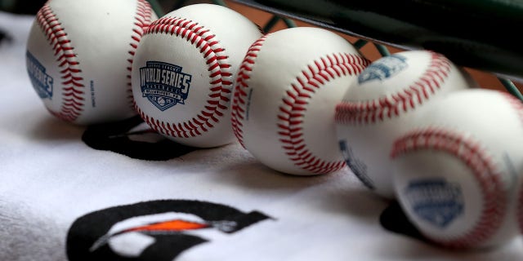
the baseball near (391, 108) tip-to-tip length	70 millimetres
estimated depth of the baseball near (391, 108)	525 millimetres
